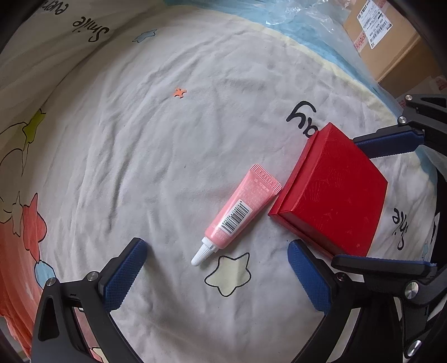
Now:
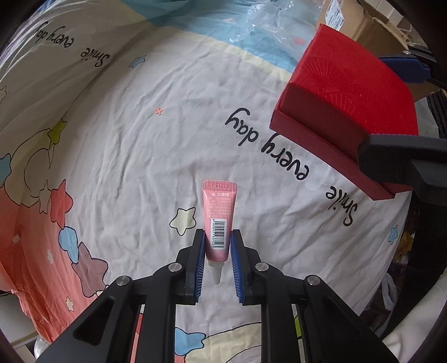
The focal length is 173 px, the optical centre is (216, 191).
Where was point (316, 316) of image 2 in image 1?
on the gripper
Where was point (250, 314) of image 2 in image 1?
out of view
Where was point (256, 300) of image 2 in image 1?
on the gripper
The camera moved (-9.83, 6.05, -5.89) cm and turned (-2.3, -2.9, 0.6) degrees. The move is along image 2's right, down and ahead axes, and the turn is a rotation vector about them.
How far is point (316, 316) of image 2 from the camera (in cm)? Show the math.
Match in image 1: it moves with the camera, so can't triangulate
Depth by eye ≈ 4.3 cm
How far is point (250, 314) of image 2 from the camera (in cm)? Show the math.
Match in image 1: out of view, so can't triangulate
Depth by eye ≈ 15.7 cm
